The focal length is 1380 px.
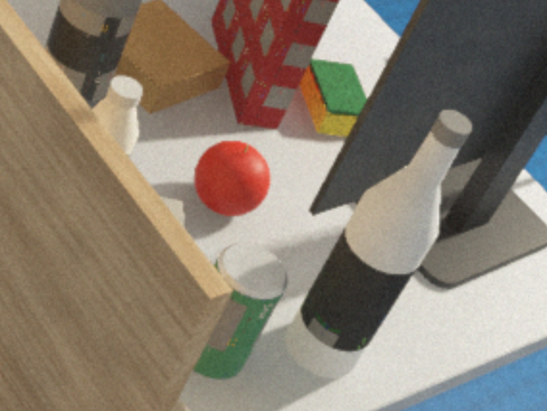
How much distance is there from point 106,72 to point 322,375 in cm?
37.8

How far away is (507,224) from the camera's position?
62.81 inches

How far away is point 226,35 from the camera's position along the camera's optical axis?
1629 mm

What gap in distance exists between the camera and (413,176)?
1195mm

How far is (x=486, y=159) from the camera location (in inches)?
58.79

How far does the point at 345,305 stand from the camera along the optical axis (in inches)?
49.87

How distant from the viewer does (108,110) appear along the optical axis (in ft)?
4.170

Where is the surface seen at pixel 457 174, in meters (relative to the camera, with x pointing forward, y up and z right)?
(1.630, 0.036, 0.217)

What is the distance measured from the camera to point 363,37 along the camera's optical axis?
70.42 inches

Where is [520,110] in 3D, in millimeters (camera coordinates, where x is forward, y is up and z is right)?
(1445, 99, 259)

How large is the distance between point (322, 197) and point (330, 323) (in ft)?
0.392

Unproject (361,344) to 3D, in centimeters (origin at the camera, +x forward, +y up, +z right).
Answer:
(130.4, -13.1, 8.3)

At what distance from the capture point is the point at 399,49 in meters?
1.198

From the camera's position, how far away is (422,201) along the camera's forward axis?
120.0 cm
